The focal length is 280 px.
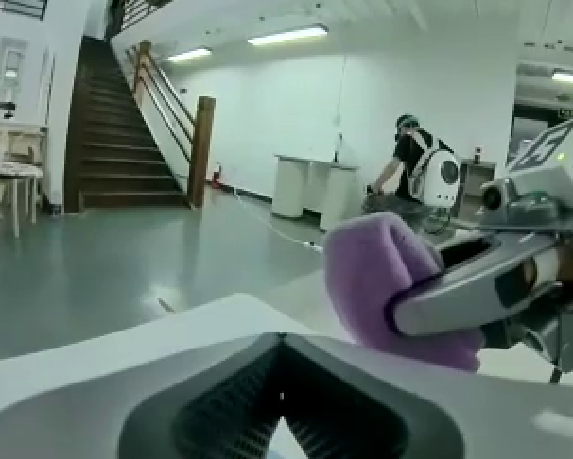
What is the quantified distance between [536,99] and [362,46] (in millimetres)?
3038

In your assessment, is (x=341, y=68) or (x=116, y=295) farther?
(x=341, y=68)

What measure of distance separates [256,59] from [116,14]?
3.271 m

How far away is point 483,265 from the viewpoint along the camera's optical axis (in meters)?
0.135

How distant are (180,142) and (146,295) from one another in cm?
241.5

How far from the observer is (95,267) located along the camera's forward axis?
143.4cm

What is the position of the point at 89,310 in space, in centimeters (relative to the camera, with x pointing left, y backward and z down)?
(85.2, -109.6, 37.9)

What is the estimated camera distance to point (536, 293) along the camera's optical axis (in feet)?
0.406

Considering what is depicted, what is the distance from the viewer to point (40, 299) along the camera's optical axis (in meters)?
1.041

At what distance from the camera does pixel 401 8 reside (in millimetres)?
2291

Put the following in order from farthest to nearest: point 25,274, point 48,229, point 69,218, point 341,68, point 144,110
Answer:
point 144,110 > point 341,68 > point 69,218 > point 48,229 > point 25,274

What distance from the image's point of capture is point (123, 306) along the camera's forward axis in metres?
1.191

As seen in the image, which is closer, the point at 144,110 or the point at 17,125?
the point at 17,125

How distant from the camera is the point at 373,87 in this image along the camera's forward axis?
2.766 metres

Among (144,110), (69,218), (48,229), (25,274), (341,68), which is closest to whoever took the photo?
(25,274)

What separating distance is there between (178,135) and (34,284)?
8.808 feet

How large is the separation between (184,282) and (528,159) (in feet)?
5.169

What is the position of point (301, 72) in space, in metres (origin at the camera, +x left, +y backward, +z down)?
(-0.197, -3.168, -1.921)

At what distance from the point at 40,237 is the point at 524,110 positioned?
616.1cm

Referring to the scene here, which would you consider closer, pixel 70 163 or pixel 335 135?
pixel 70 163

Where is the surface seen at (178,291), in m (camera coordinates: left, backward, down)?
(0.552, -1.420, 0.331)

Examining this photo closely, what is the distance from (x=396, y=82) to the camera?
2629 mm

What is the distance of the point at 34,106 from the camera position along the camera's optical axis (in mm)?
2572
